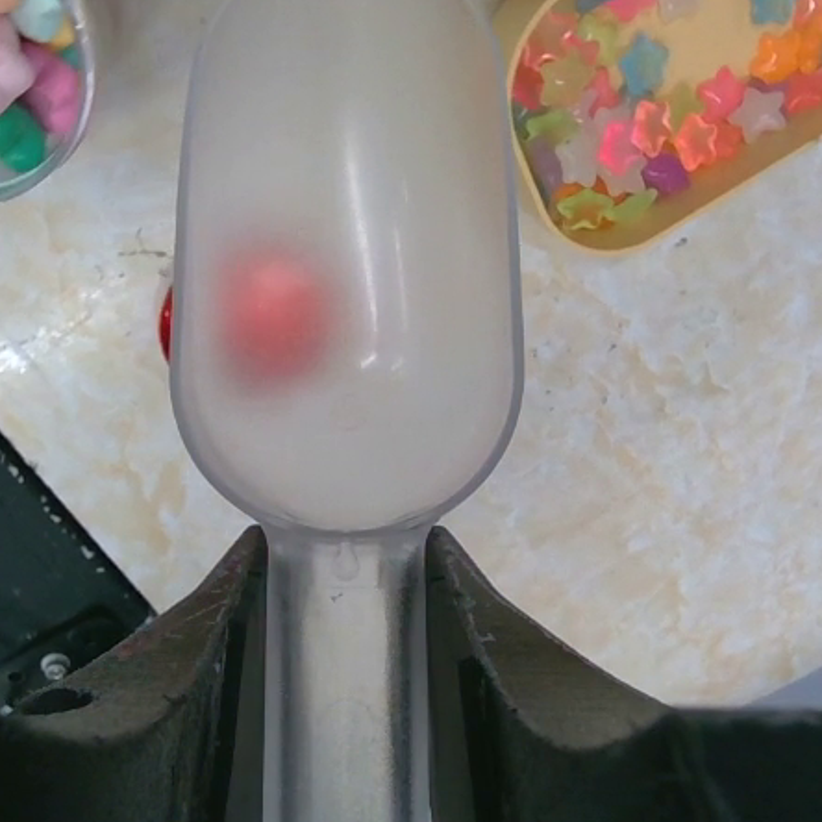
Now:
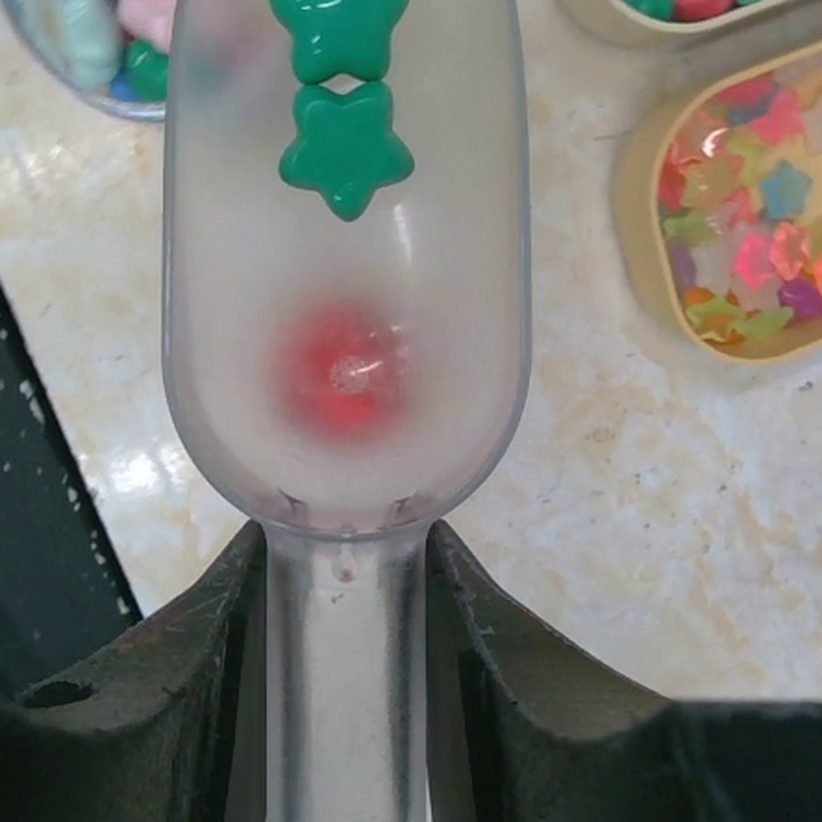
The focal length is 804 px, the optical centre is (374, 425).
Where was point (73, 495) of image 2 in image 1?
[14, 470]
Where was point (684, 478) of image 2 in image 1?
[576, 345]
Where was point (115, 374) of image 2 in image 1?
[23, 357]
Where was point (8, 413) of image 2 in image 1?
out of view
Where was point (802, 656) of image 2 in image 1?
[697, 470]
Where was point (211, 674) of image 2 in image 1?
on the gripper
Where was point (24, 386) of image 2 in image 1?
out of view
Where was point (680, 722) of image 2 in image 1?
on the gripper
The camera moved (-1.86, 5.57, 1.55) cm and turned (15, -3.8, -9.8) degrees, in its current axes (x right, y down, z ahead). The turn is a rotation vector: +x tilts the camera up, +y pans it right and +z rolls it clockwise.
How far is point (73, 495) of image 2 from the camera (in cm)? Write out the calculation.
In image 1: (14, 470)
Lens distortion: small
Corrected for the turn = (14, 470) rotated by (-15, 3.8, 9.8) degrees = (43, 624)
Shift in y = 624 - 495 = 129 px
Pixels from centre = 624 - 425 = 199 px
Depth = (focal length * move down - pixels from centre * move ahead) / shift = (804 * 5.57 - 199 * 1.55) / 129 = (4478.28 - 308.45) / 129 = 4169.83 / 129 = 32.3 cm
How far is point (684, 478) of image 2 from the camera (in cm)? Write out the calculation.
In image 1: (576, 345)
Lens distortion: small
Corrected for the turn = (576, 345) rotated by (-15, 3.8, 9.8) degrees = (630, 598)
Shift in y = 598 - 478 = 120 px
Pixels from centre = 598 - 425 = 173 px
Depth = (focal length * move down - pixels from centre * move ahead) / shift = (804 * 5.57 - 173 * 1.55) / 120 = (4478.28 - 268.15) / 120 = 4210.13 / 120 = 35.1 cm
